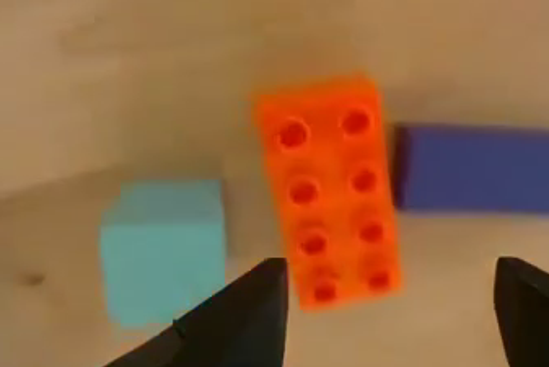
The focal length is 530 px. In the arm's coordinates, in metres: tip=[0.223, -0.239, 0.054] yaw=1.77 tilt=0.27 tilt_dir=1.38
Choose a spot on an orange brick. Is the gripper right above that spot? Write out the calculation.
Orange brick: pixel (326, 190)
Going straight down, the gripper lands at: (319, 172)
Gap right in the image ≈ 0.002 m
Gap up in the image ≈ -0.005 m
Image right, in the arm's axes = (cos(yaw), sin(yaw)) = (cos(1.77), sin(1.77)) = (-0.198, 0.980)
Image up, in the arm's axes = (-sin(yaw), cos(yaw)) = (-0.980, -0.198)
Move = gap right * image right + gap up * image up = 0.002 * (-0.198, 0.980) + (-0.005) * (-0.980, -0.198) = (0.005, 0.003) m
Goal = tip + move = (0.223, -0.239) + (0.005, 0.003) = (0.228, -0.236) m
Distance to move = sqrt(0.005^2 + 0.003^2) = 0.006 m
Lined up (within 0.02 m)? 0.006 < 0.02, so yes
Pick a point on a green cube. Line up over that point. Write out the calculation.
Green cube: pixel (162, 247)
Going straight down, the gripper lands at: (319, 172)
Gap right in the image ≈ -0.049 m
Gap up in the image ≈ -0.017 m
Image right, in the arm's axes = (cos(yaw), sin(yaw)) = (cos(1.77), sin(1.77)) = (-0.198, 0.980)
Image up, in the arm's axes = (-sin(yaw), cos(yaw)) = (-0.980, -0.198)
Move = gap right * image right + gap up * image up = -0.049 * (-0.198, 0.980) + (-0.017) * (-0.980, -0.198) = (0.026, -0.045) m
Goal = tip + move = (0.223, -0.239) + (0.026, -0.045) = (0.249, -0.284) m
Distance to move = sqrt(0.026^2 + (-0.045)^2) = 0.052 m
Lined up to begin with (within 0.02 m)? 0.052 >= 0.02, so no
